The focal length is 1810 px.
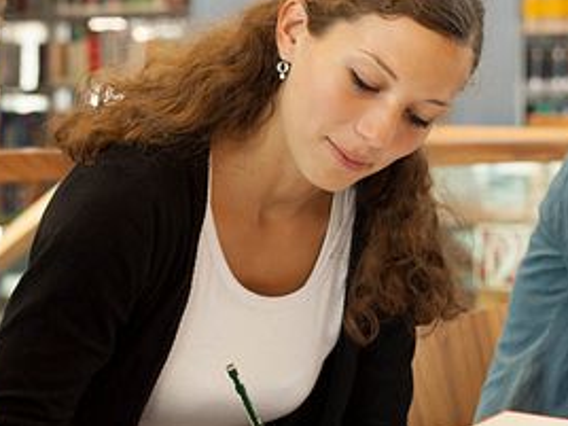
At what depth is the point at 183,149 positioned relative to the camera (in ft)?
6.35

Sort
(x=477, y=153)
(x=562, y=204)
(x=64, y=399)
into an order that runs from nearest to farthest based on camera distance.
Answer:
1. (x=64, y=399)
2. (x=562, y=204)
3. (x=477, y=153)

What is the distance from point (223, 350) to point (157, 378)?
0.08m

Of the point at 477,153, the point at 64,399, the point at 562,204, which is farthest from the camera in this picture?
the point at 477,153

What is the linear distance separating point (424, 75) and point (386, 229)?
0.27m

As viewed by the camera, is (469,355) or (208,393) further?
(469,355)

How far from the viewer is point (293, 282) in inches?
78.9

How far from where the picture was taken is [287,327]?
196 centimetres

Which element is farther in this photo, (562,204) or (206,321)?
(562,204)

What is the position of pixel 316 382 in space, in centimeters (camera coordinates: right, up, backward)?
(4, -19, -201)

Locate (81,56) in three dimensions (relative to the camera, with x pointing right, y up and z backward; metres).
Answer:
(-1.06, 0.82, -9.41)

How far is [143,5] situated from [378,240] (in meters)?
7.27

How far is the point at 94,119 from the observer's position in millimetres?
1942

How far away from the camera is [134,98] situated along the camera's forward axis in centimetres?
197

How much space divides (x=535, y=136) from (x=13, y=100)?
17.2 feet

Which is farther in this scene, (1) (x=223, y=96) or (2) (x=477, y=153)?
(2) (x=477, y=153)

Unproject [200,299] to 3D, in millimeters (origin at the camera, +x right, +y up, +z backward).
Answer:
(-89, -92, -1931)

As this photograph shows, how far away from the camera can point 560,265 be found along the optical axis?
231 centimetres

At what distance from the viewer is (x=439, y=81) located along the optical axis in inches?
72.2

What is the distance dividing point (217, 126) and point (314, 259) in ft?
0.61

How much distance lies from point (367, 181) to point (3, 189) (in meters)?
4.90

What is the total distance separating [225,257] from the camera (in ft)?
6.43

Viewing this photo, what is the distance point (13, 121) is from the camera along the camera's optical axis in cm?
954
